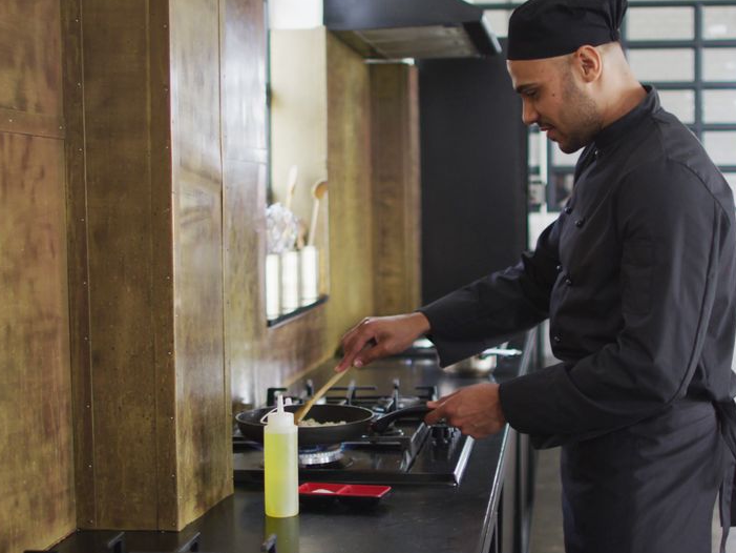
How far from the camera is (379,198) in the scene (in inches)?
180

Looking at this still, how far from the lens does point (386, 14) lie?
11.5ft

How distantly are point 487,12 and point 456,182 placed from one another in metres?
3.33

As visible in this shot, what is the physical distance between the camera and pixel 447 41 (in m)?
3.88

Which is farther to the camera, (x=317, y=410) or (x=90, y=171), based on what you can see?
(x=317, y=410)

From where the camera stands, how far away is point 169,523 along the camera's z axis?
1718mm

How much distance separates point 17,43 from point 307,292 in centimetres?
209

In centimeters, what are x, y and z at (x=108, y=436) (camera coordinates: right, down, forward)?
(-41, 25, 171)

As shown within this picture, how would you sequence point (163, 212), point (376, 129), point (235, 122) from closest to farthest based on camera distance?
point (163, 212), point (235, 122), point (376, 129)

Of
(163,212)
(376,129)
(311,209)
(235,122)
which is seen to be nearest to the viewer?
(163,212)

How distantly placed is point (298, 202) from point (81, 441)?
211cm

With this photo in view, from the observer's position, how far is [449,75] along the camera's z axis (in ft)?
15.8

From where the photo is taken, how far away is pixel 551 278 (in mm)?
2314

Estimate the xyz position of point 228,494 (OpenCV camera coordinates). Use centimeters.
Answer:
(-25, 40, 196)

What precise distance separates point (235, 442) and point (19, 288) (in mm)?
912

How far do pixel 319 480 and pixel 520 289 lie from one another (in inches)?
24.5

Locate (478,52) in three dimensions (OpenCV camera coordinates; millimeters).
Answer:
(435, -884, 4177)

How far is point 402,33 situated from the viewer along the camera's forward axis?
3697mm

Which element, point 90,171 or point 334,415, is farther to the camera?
point 334,415

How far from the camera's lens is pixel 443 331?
7.66 ft

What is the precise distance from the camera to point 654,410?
5.74 feet

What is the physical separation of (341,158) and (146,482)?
94.5 inches

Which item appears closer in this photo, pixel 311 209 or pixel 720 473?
pixel 720 473
